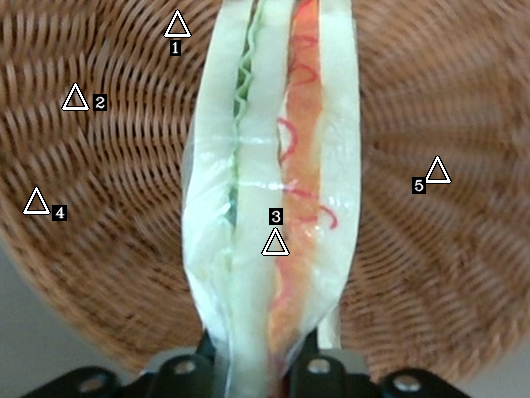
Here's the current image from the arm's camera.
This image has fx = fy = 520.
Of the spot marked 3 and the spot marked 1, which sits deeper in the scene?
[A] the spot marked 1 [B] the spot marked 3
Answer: [A]
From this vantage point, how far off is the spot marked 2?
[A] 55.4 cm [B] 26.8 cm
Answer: [B]
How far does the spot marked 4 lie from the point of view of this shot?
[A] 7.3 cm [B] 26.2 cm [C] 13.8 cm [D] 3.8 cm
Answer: [B]
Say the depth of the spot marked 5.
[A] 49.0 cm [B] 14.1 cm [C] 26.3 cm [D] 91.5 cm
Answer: [C]
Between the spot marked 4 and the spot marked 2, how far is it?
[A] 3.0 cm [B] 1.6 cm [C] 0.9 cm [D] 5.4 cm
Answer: [D]
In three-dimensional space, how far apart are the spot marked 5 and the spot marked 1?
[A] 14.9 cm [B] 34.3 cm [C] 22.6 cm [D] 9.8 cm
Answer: [A]
